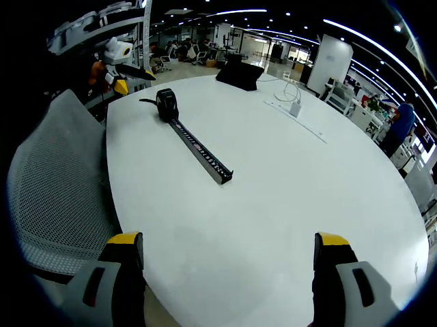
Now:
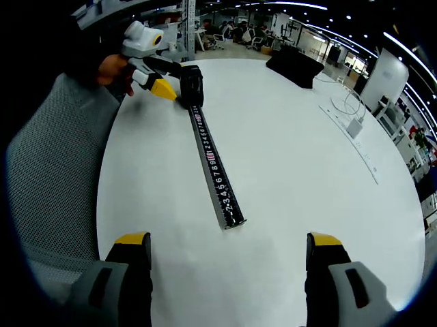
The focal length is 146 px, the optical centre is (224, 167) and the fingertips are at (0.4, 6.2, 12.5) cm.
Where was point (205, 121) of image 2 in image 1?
[185, 128]
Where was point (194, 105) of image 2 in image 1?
[172, 119]
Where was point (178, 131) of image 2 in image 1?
[165, 139]
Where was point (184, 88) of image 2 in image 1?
[163, 107]
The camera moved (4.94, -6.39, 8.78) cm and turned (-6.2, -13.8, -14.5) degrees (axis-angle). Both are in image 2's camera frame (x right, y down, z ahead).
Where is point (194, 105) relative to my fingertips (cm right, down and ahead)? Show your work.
In image 1: (172, 119)
Lens distortion: too large to triangulate
Estimated depth ≈ 27.5 cm
Right of the camera ≈ -6.1 cm
Down from the camera ≈ -12.7 cm
Offset = (right, down, depth) − fingertips = (-6.1, -12.7, 27.5) − (0.4, 6.2, 12.5) = (-6.5, -18.9, 15.0) cm
Would closing now pinch that exact spot? no
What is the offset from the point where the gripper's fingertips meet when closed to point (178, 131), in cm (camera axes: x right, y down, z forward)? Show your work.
In image 1: (165, 139)
Lens distortion: small
Corrected for the turn = (165, 139) rotated by (6.2, 13.8, 14.5) degrees = (212, 115)
Parallax in x = 212 − 178 = 34 px
Pixels from centre = 212 − 224 = -12 px
Depth = (focal length × move right − pixels from centre × move ahead) / parallax = (146 × 4.94 − (-12) × 8.78) / 34 = (721.24 − (-105.36)) / 34 = 826.6 / 34 = 24.3 cm
Right of the camera ≈ -8.1 cm
Down from the camera ≈ -6.5 cm
Offset = (right, down, depth) − fingertips = (-8.1, -6.5, 24.3) − (0.4, 6.2, 12.5) = (-8.5, -12.7, 11.8) cm
Would closing now pinch that exact spot? no
